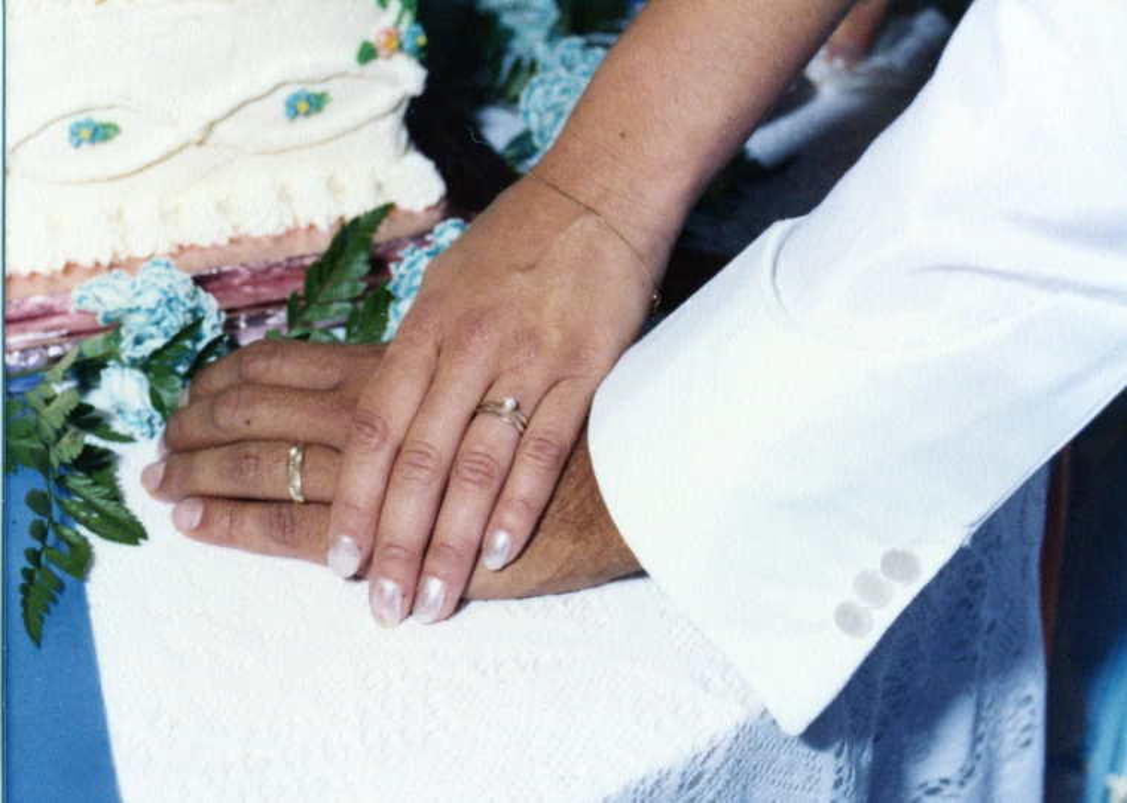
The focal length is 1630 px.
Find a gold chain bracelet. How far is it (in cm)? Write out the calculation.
Position in the image: (613, 231)
Endpoints: (531, 170), (660, 302)
Size in the image = sqrt((660 - 531)^2 + (302 - 170)^2) = 185 px
Physical size: about 6.4 cm
Distance from the camera = focal length * physical size / size in the image = 1630 * 6.4 / 185 = 56.4 cm
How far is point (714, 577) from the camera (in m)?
0.474
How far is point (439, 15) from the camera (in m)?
0.729
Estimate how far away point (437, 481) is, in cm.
51.7
